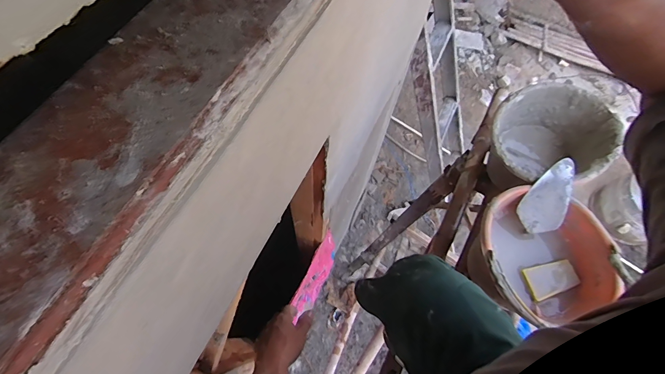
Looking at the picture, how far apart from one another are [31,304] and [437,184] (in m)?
1.099

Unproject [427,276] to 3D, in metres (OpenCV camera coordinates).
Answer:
(0.131, 0.123, 0.460)

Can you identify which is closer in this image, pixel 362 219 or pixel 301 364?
pixel 301 364

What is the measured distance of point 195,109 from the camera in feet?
0.726

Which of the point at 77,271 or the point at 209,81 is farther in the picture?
the point at 209,81

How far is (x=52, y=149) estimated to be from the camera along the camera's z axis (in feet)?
0.666

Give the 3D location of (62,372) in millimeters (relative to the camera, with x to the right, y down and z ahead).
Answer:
(-147, 101, 183)

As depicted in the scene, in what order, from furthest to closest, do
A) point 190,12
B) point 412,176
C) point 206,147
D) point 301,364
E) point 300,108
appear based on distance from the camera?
point 412,176
point 301,364
point 300,108
point 190,12
point 206,147

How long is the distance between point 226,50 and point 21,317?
0.645ft

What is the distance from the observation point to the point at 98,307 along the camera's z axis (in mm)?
191

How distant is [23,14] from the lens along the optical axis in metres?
0.099

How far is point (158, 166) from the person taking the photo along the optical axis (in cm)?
20.4

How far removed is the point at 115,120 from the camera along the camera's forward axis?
0.215m

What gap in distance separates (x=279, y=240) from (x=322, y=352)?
1380 mm

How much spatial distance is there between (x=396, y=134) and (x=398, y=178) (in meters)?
0.398

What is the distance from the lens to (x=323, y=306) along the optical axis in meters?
2.296

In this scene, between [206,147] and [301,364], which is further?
[301,364]

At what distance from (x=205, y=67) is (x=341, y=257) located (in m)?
2.335

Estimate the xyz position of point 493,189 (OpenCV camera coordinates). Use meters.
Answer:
(0.446, 0.006, 0.928)

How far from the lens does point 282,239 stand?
117.0 centimetres

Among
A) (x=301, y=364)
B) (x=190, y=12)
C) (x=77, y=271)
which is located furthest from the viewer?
(x=301, y=364)

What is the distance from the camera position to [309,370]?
7.039 ft

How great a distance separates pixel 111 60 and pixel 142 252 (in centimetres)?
13.6
